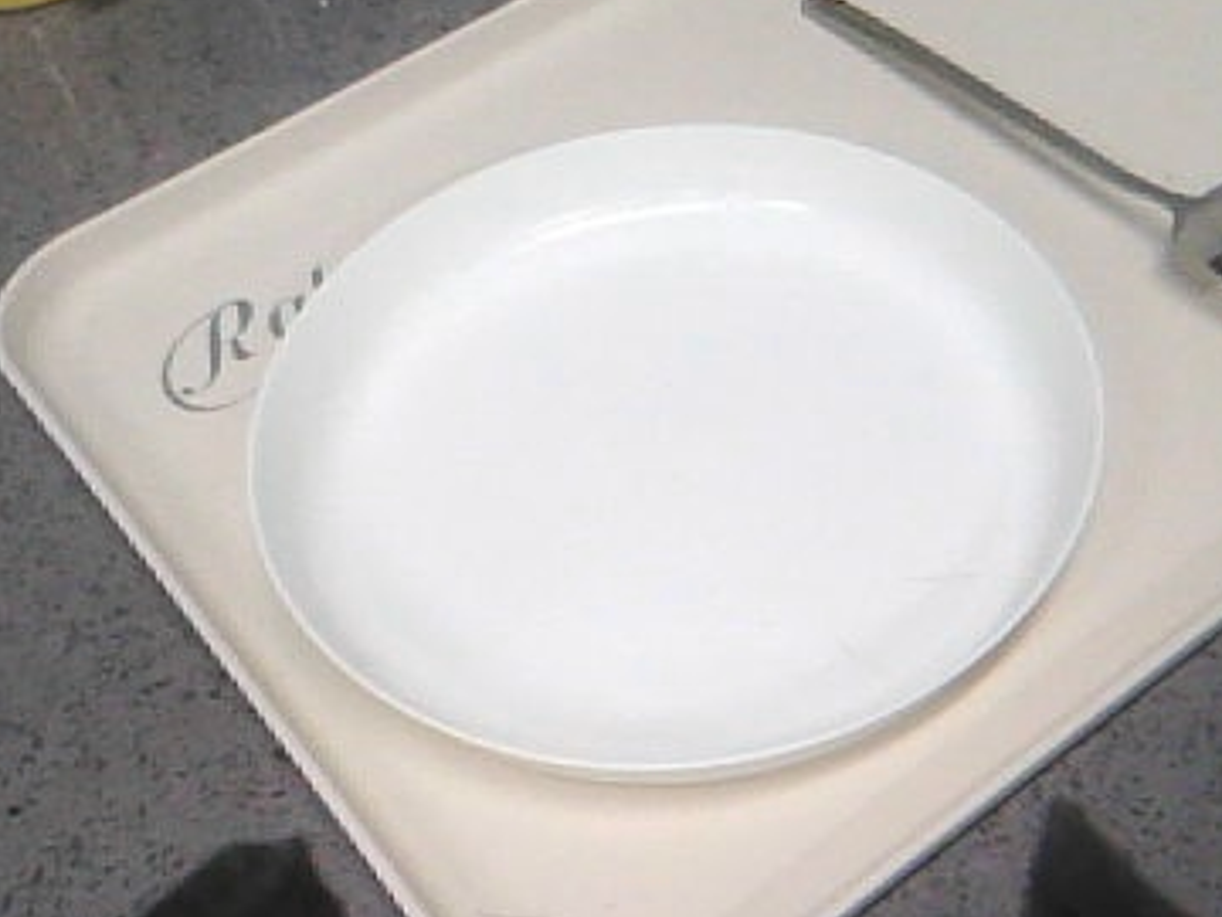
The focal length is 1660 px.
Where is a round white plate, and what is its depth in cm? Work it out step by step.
Position in the image: (683, 439)
Edge pixels: (252, 451), (1098, 451)
Span in the image = 1098 - 252 = 846 px
Physical span ~ 18.3 cm
Depth = focal length * physical span / span in the image = 1660 * 18.3 / 846 = 35.9 cm
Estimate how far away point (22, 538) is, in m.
0.382
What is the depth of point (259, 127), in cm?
46.7
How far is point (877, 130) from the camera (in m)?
0.443
